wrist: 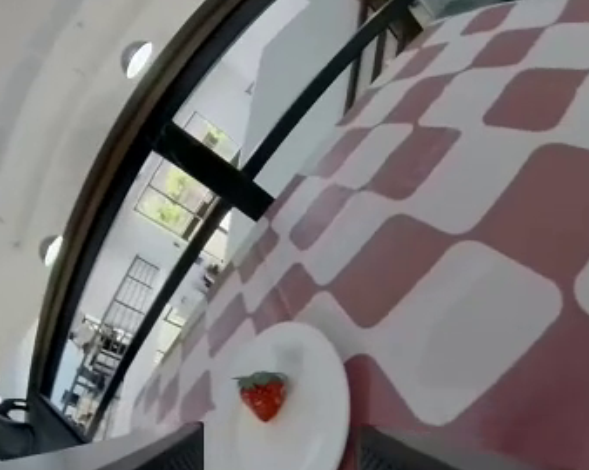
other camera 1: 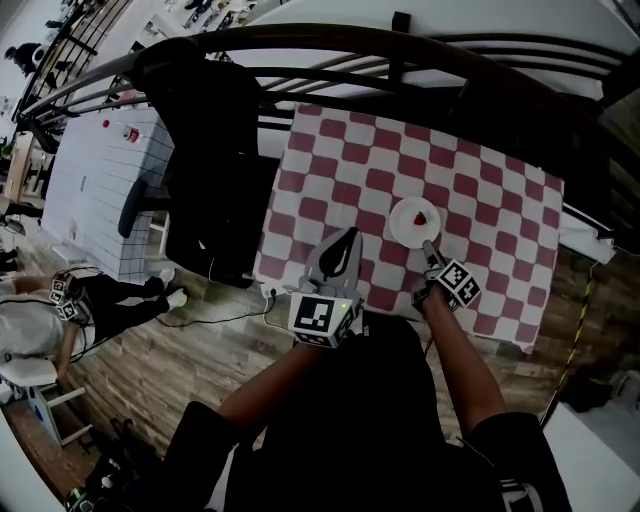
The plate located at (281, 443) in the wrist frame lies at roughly 150 millimeters from the camera.
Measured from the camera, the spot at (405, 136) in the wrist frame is 253 millimeters away.
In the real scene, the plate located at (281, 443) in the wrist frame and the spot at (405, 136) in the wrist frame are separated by 290 millimeters, point to point.
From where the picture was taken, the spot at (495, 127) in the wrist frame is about 172 millimeters away.
